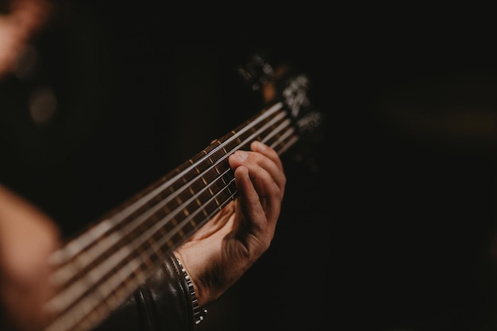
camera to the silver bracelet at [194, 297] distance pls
~0.588 m
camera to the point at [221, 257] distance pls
~0.603 m
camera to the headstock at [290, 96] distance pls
~0.709 m
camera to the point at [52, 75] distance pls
~0.954 m
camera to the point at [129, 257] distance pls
~0.458 m
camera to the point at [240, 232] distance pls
~0.601 m
